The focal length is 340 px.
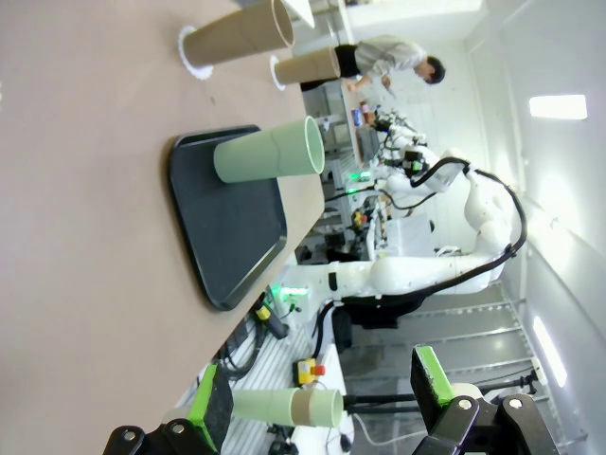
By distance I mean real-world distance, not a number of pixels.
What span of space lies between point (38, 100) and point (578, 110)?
3.19 meters

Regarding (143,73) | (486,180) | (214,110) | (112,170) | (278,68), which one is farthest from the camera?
(486,180)

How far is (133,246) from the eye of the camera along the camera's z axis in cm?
35.2

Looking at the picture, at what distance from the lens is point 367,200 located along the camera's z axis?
246.4 centimetres

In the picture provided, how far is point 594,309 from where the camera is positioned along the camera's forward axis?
2.11 m

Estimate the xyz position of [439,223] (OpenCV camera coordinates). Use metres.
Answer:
(1.954, -0.154, 4.660)

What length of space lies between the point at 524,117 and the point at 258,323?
3.65 meters

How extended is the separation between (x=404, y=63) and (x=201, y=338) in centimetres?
241.7

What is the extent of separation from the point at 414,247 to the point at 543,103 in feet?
6.58

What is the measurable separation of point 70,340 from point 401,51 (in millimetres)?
2543

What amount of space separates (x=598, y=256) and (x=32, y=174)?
3206 millimetres

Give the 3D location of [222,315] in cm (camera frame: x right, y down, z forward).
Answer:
(-12.0, 12.2, 50.3)

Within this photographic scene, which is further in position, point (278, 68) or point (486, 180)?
point (486, 180)

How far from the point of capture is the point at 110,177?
0.32 m

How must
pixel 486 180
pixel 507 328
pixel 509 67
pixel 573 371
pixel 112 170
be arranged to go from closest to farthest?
pixel 112 170 → pixel 486 180 → pixel 573 371 → pixel 509 67 → pixel 507 328

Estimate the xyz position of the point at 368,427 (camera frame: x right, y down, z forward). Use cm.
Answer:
(72.0, 211.0, 330.7)

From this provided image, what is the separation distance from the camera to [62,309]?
0.25m

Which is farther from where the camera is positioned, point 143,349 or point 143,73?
point 143,73

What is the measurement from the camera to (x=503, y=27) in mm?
2902

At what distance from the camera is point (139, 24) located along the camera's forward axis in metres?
0.36

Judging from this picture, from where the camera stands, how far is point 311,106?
155.69 inches

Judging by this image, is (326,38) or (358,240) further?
(326,38)

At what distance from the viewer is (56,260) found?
252 mm
